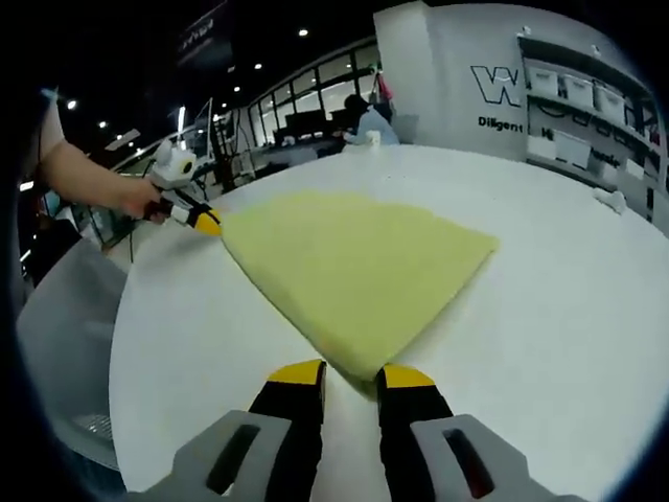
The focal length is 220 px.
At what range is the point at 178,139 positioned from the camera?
431.9cm

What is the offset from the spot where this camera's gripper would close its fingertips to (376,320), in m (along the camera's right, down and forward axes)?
(0.008, -0.017, 0.014)

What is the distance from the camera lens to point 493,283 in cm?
16.3

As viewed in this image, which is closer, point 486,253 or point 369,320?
point 369,320

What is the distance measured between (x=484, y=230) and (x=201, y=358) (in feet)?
1.070

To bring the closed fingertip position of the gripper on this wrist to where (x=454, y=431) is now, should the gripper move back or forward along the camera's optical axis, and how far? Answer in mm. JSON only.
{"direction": "back", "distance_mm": 80}

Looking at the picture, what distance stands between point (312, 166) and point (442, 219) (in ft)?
1.915

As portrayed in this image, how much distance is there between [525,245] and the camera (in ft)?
0.647

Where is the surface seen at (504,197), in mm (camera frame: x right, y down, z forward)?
(288, -119, 317)

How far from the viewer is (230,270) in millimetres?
242

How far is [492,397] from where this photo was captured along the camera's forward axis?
3.54 inches

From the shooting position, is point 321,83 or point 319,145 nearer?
point 319,145

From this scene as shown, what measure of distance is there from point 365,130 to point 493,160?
1.572 metres

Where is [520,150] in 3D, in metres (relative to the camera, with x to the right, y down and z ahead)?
(1.793, -1.162, 1.542)

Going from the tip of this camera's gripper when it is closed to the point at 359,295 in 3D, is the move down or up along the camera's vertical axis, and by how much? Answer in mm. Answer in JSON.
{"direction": "up", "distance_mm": 31}

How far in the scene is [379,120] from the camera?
180.2 cm

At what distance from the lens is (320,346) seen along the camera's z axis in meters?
0.141

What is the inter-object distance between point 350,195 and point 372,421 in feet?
1.121

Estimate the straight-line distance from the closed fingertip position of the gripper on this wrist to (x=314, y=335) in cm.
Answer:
4.1

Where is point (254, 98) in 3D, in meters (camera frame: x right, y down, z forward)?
(-2.714, -4.813, 4.782)

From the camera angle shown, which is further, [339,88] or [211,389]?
[339,88]

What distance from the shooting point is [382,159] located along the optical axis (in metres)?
0.652

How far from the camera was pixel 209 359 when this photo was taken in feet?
0.458

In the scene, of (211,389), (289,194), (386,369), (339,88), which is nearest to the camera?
(386,369)

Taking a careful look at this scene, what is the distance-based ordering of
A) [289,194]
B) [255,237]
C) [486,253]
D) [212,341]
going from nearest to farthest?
[212,341], [486,253], [255,237], [289,194]

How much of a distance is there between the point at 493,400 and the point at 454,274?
0.342 feet

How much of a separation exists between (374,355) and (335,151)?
92.81 inches
